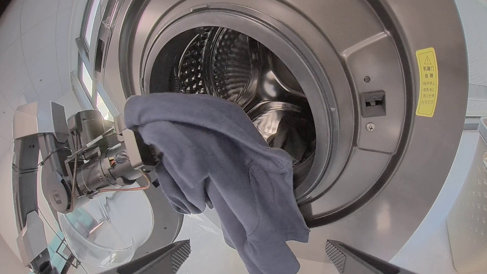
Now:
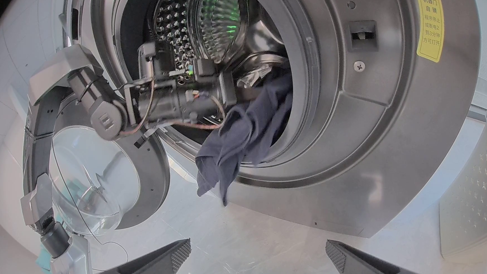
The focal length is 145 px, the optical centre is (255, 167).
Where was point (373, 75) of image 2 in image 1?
[381, 132]
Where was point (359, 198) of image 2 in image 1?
[372, 231]
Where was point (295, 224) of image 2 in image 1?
[308, 260]
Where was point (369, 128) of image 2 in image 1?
[378, 172]
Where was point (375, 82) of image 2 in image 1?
[383, 138]
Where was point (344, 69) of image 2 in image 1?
[359, 129]
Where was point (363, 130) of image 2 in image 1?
[373, 175]
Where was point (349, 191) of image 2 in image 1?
[363, 226]
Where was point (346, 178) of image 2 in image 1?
[359, 215]
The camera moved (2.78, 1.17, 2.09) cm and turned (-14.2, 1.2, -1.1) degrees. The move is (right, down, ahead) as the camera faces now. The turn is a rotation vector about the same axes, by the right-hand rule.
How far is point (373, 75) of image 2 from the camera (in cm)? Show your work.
Match in image 1: (381, 132)
Lens distortion: too large to triangulate
Estimated depth ≈ 7.2 cm
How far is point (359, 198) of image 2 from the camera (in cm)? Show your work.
Match in image 1: (372, 231)
Lens distortion: too large to triangulate
Estimated depth ≈ 18.9 cm
